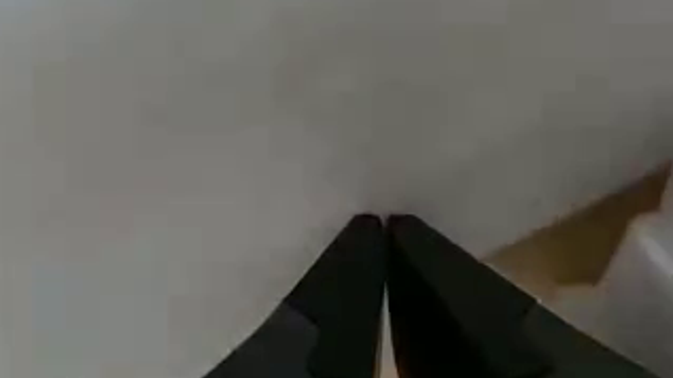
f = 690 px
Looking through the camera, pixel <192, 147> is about 0.123 metres away.
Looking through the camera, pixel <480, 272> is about 0.084 metres away.
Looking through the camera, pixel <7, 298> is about 0.147 metres away.
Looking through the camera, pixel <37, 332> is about 0.148 metres away.
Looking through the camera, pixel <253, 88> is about 0.116 metres away.
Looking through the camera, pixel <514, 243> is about 0.113 metres away.
